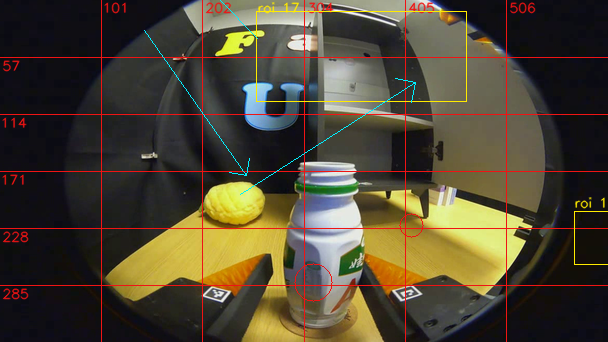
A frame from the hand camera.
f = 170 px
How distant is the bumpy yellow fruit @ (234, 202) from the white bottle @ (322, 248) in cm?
37.3 cm
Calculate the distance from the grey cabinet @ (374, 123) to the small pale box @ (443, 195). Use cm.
43.7 cm
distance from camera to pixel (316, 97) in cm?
35.3 cm
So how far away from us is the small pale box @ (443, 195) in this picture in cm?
48.3 cm
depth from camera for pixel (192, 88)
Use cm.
64.9 cm
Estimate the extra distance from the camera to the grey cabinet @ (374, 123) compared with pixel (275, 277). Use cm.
23.0 cm
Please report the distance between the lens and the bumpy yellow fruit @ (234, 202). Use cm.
40.1 cm
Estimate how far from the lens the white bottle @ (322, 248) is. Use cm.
8.5 cm
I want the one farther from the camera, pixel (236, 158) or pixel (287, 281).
Pixel (236, 158)
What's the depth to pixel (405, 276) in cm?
7.8 cm
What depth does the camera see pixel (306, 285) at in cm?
8.9 cm
